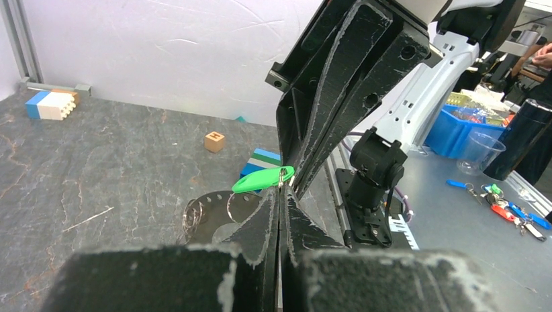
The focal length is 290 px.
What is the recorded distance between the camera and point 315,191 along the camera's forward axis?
1.870ft

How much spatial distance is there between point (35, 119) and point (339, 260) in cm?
74.7

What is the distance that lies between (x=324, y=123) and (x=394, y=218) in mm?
446

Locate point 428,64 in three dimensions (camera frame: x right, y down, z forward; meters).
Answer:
(0.096, -0.058, 0.179)

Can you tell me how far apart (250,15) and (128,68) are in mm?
327

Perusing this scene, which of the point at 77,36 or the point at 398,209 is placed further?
the point at 77,36

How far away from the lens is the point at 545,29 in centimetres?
78.6

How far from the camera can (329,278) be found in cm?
3.1

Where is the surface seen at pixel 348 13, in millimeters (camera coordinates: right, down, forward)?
(42, -82, 166)

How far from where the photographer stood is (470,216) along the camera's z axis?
59.4 centimetres

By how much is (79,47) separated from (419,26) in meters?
0.779

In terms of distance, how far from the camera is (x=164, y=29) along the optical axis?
0.667 metres

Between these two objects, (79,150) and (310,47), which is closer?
(310,47)

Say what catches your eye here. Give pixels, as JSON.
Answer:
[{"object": "green key", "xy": [261, 180]}]

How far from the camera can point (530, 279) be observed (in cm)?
47.9

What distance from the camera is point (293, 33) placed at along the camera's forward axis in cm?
67.0

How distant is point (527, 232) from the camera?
0.584 meters

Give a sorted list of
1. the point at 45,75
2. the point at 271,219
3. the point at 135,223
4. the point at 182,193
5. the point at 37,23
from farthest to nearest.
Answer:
the point at 45,75
the point at 37,23
the point at 182,193
the point at 135,223
the point at 271,219
